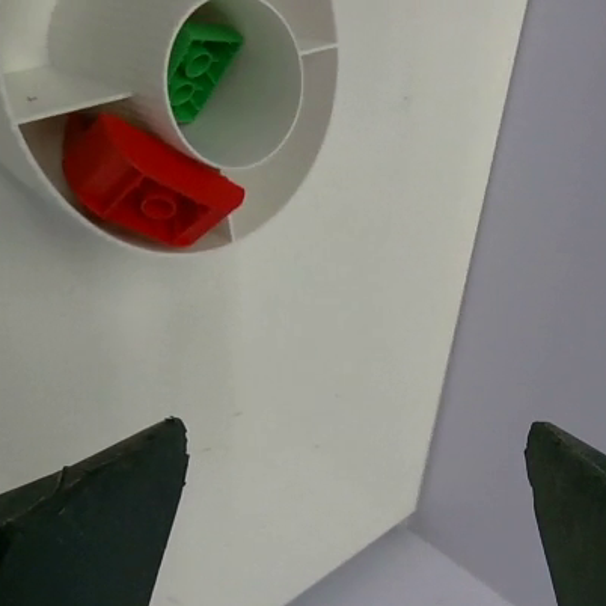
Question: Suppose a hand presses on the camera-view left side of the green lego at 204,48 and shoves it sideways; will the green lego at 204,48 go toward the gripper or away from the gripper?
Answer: toward the gripper

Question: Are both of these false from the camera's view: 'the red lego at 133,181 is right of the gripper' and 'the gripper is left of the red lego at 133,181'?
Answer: yes

